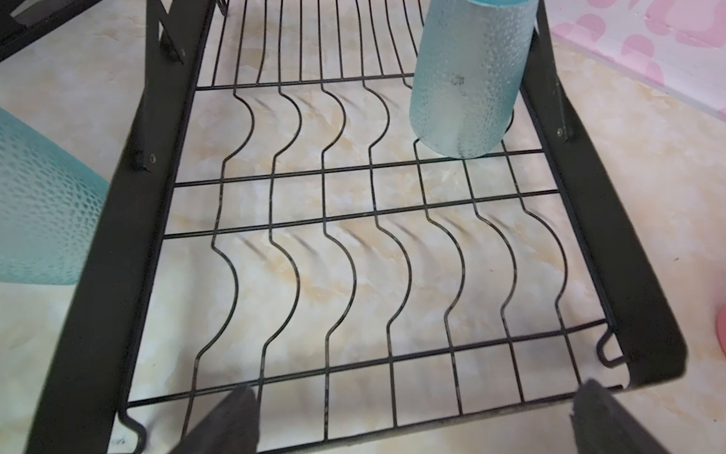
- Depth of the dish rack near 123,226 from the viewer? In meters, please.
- ~0.228 meters
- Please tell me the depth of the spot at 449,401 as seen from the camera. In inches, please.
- ~8.7 inches
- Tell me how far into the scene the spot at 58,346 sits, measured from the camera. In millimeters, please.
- ~183 millimeters
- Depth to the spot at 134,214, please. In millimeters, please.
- ~238 millimeters
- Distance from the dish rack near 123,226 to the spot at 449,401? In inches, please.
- ~8.1 inches
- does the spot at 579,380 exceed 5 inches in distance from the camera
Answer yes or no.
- Yes
